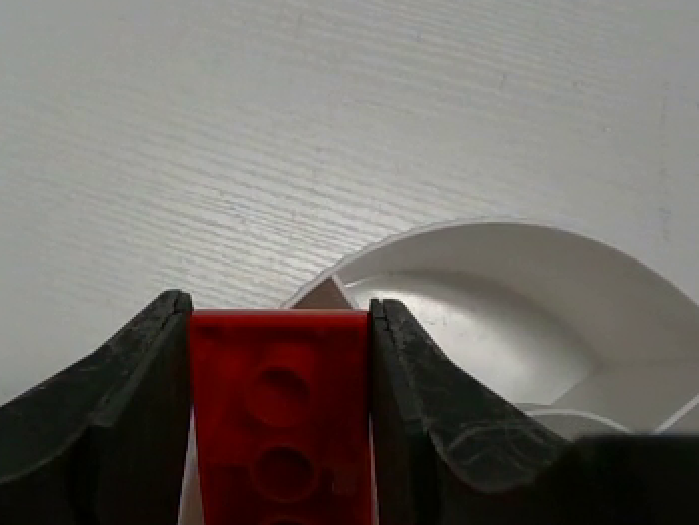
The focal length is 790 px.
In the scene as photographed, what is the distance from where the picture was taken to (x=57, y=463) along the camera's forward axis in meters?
0.071

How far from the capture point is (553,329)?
28.0cm

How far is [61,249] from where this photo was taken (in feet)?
0.863

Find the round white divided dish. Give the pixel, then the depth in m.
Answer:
(587,279), 0.202 m

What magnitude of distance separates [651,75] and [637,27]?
0.067ft

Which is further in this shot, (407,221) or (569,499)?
(407,221)

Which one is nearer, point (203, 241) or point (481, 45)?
point (203, 241)

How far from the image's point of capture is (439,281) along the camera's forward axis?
0.906ft

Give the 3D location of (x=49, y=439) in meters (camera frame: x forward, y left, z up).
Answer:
(0.080, 0.031, -0.018)

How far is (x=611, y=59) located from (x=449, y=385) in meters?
0.248

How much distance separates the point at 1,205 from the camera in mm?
261

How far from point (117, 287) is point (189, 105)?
70 millimetres

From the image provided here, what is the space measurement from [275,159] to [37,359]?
0.106 m

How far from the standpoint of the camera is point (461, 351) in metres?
0.279

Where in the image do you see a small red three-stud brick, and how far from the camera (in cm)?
(281, 479), 13.9 cm

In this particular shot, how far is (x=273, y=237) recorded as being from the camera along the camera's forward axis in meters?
0.276

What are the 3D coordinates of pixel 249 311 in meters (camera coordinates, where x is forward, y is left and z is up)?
(0.135, 0.017, -0.008)

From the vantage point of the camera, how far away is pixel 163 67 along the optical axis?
278 mm

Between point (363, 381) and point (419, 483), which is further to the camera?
point (363, 381)
